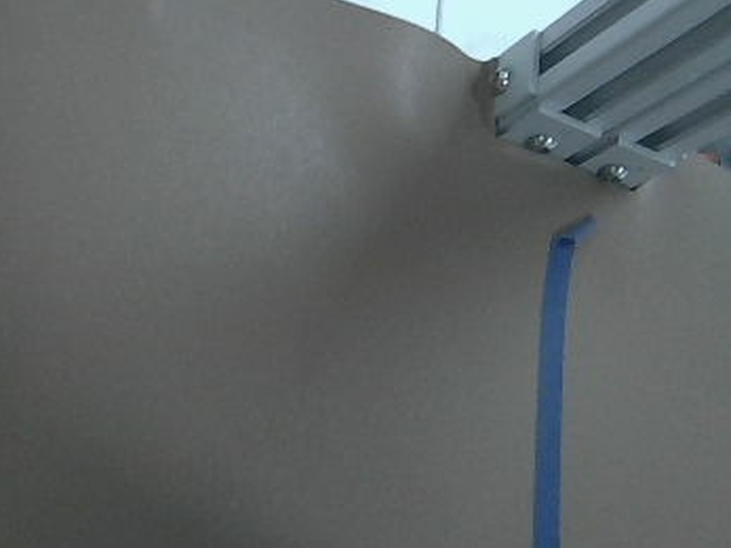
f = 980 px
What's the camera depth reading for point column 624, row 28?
29.6 cm
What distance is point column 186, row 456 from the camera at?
26.0 cm
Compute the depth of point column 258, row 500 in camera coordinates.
26.6 cm
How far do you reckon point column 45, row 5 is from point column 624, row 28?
17.2 cm
